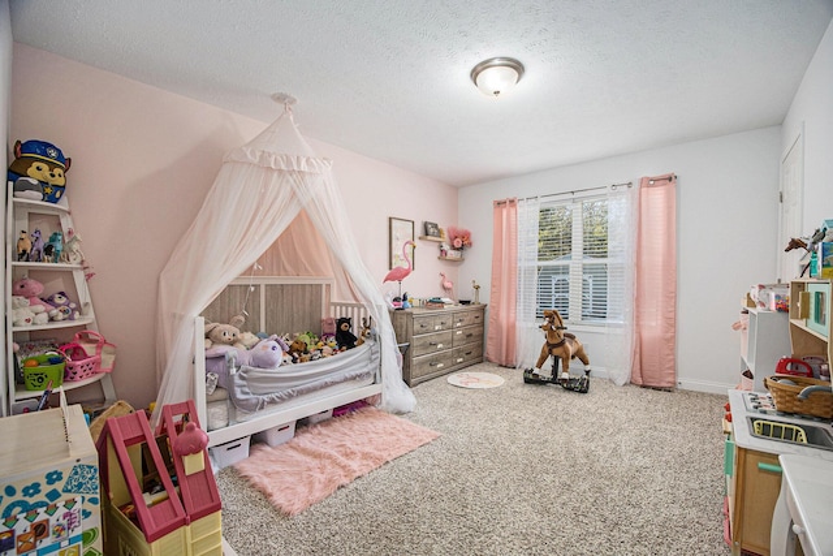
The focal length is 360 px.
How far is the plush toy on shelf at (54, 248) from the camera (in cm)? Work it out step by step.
Opposite edges: (55, 231), (51, 262)
Physical span: about 18.5 cm
Span in the image = sqrt((55 - 51)^2 + (262 - 231)^2) = 31 px
Distance from the camera = focal length * physical span / span in the image = 360 * 18.5 / 31 = 214.8 cm
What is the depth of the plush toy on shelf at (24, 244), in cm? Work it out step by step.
Opposite edges: (24, 230), (24, 261)
Physical span: about 17.2 cm
Span in the image = 261 - 230 = 31 px
Distance from the camera = focal length * physical span / span in the image = 360 * 17.2 / 31 = 199.7 cm
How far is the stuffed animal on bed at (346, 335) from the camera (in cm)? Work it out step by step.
Opposite edges: (339, 317), (350, 349)
Physical span: about 29.1 cm
Span in the image = sqrt((350 - 339)^2 + (349 - 317)^2) = 34 px
Distance from the camera = focal length * physical span / span in the image = 360 * 29.1 / 34 = 308.1 cm
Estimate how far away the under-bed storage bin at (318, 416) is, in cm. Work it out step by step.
Opposite edges: (307, 420), (333, 411)
Physical span: about 21.6 cm
Span in the image = sqrt((333 - 307)^2 + (420 - 411)^2) = 28 px
Distance from the camera = focal length * physical span / span in the image = 360 * 21.6 / 28 = 277.7 cm
